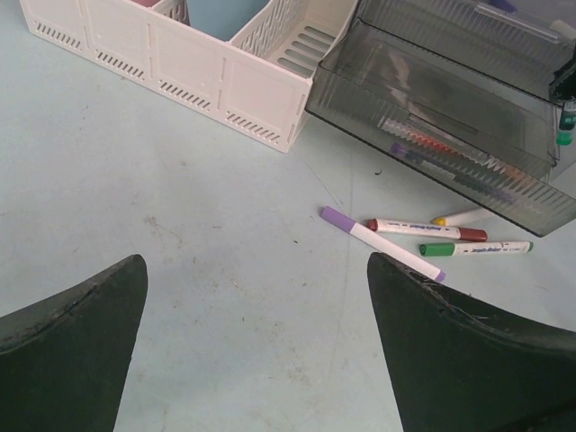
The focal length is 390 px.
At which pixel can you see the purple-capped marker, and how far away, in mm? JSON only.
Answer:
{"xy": [380, 243], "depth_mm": 359}

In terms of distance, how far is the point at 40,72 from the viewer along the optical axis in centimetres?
38.8

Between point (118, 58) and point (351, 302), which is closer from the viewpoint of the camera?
point (351, 302)

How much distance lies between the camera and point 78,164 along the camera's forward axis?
33.6 cm

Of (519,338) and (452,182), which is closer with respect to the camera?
(519,338)

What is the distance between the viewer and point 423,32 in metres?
0.36

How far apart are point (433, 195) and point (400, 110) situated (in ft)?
0.44

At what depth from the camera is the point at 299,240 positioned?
348mm

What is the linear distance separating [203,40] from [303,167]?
153 mm

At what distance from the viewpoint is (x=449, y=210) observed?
16.36 inches

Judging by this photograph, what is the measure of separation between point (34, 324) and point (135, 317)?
0.06m

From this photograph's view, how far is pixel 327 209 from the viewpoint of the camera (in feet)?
1.20

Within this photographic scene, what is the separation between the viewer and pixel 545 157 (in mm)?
406

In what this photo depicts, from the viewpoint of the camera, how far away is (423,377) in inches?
4.07

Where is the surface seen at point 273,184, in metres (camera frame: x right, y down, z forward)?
(-0.015, -0.031, 0.378)

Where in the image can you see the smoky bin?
(453, 135)

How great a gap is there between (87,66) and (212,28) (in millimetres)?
145

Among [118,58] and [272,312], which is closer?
[272,312]

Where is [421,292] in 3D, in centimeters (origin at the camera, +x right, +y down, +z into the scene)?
(3.5, 2.0, 10.5)
